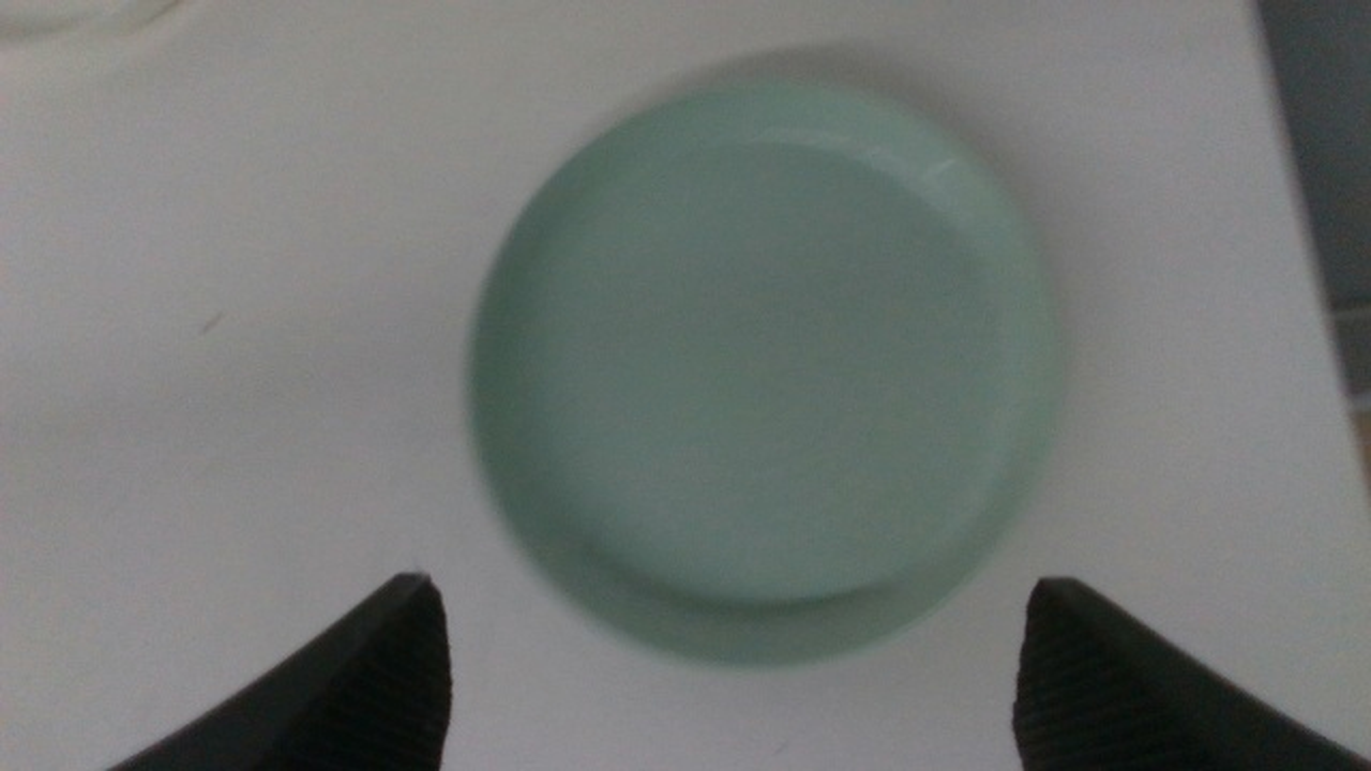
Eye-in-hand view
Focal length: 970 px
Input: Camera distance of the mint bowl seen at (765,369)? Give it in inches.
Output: 12.7 in
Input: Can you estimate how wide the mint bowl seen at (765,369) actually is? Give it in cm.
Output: 19.6 cm
